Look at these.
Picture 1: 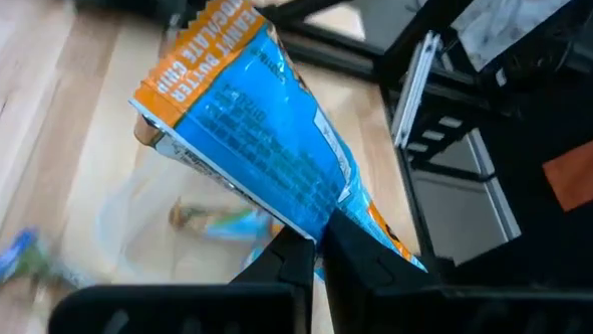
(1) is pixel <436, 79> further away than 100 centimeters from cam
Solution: Nope
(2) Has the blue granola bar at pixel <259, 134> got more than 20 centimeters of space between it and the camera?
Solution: Nope
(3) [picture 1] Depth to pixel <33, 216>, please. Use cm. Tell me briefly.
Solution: Around 24.3 centimeters.
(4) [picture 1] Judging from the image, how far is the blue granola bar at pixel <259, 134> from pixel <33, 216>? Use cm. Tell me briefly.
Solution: 25.8 centimeters
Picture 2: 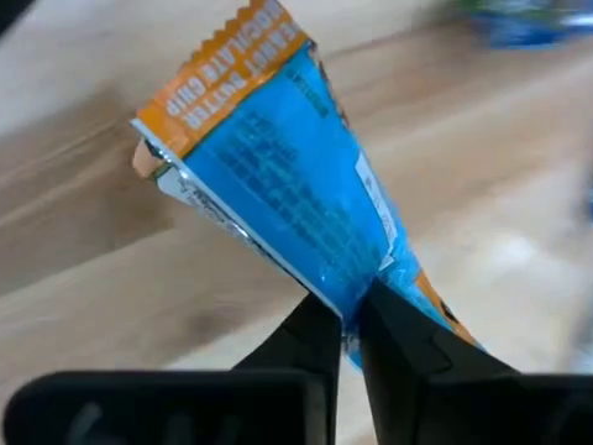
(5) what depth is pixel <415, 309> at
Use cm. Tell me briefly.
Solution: Maybe 8.2 centimeters.
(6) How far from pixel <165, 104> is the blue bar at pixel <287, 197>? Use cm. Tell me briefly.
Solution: Around 2.8 centimeters, point to point.
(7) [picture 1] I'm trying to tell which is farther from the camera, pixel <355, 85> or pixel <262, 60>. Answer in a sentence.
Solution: Pixel <355, 85>, it's more distant.
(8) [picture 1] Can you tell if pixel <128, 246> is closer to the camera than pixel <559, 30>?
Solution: Yep
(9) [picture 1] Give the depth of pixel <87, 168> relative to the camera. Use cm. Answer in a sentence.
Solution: The depth is 27.5 centimeters.
